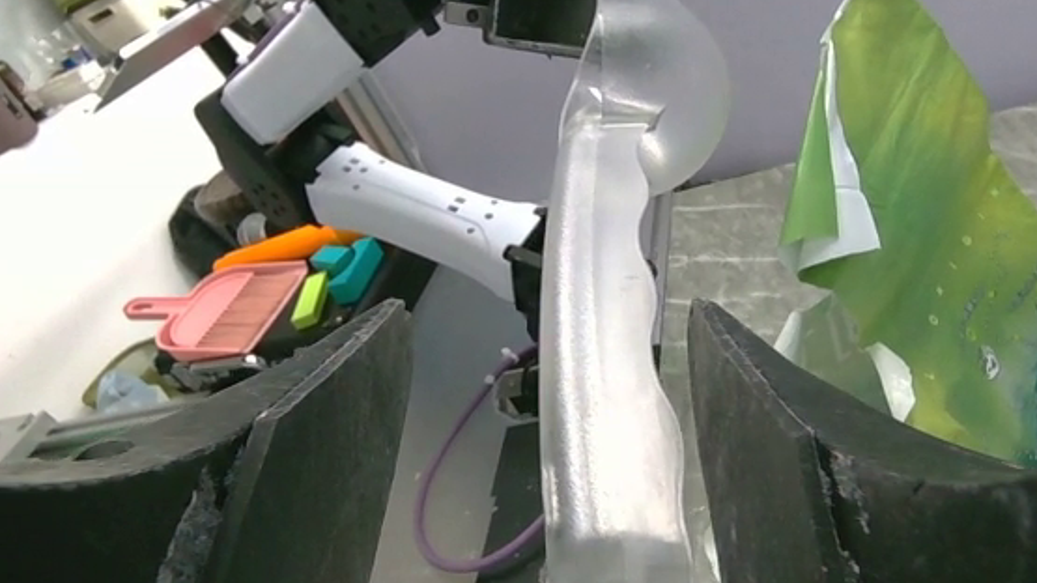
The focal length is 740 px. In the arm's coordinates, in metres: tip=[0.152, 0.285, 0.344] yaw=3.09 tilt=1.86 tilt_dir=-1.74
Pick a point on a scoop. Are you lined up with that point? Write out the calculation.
Scoop: at (613, 342)
Spot straight below the gripper: (548, 317)
Offset right in the image ≈ 0.015 m
Offset up in the image ≈ -0.015 m
Image right, in the arm's axes = (cos(yaw), sin(yaw)) = (cos(3.09), sin(3.09)) = (-0.999, 0.052)
Image up, in the arm's axes = (-sin(yaw), cos(yaw)) = (-0.052, -0.999)
Move = offset right × image right + offset up × image up = 0.015 × (-0.999, 0.052) + (-0.015) × (-0.052, -0.999) = (-0.014, 0.016) m
Goal = tip + move = (0.152, 0.285) + (-0.014, 0.016) = (0.138, 0.301) m
Distance to move = √((-0.014)² + 0.016²) = 0.021 m
Lined up (within 0.02 m)? 0.021 ≥ 0.02, so no
